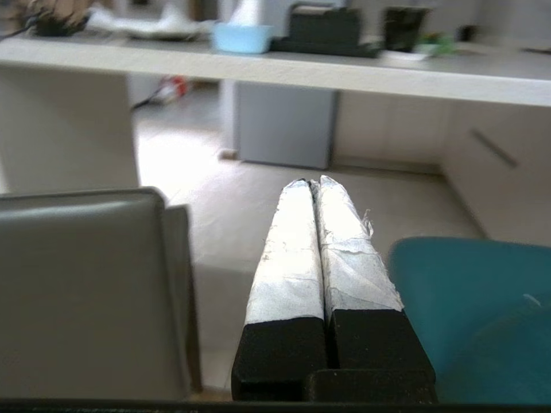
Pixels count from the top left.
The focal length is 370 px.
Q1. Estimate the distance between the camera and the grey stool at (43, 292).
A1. 0.29 m.

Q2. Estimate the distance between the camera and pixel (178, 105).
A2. 3.96 m.

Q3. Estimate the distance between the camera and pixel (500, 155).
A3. 1.57 m.

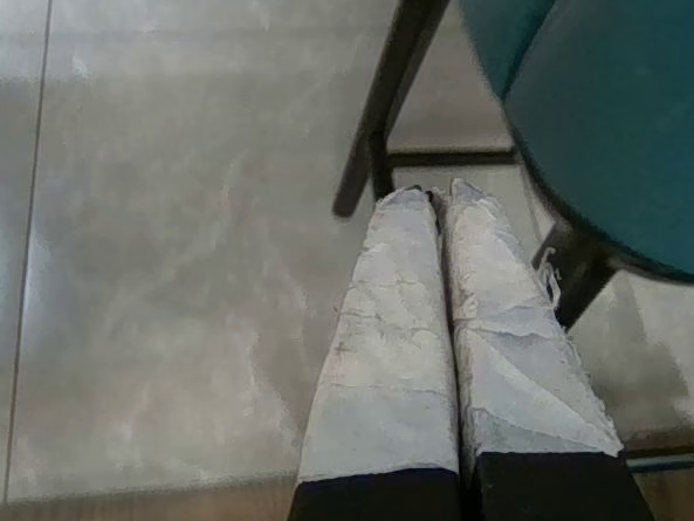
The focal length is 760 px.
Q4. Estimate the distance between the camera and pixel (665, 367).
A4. 0.87 m.

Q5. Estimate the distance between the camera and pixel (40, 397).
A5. 0.79 m.

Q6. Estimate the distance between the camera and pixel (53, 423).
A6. 0.78 m.

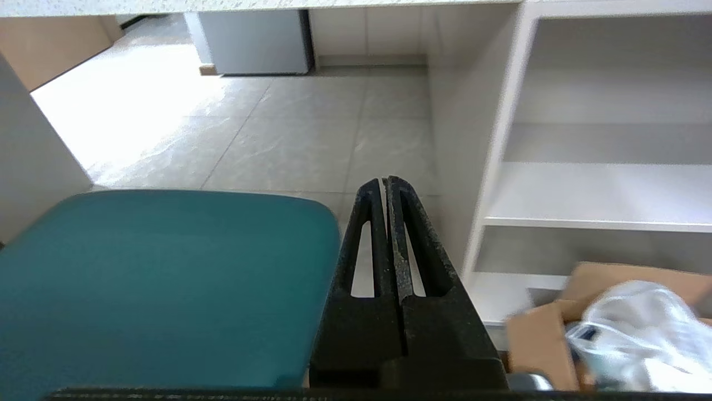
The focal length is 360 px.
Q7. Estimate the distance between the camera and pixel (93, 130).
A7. 1.88 m.

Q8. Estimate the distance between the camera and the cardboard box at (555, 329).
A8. 0.71 m.

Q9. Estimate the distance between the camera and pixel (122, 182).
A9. 1.52 m.

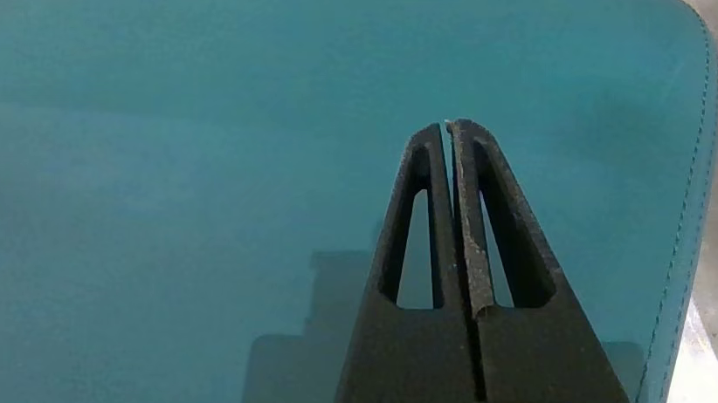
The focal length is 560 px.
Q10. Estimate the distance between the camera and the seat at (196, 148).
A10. 0.24 m.

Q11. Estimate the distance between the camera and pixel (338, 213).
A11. 0.20 m.

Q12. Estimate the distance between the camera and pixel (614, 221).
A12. 0.18 m.

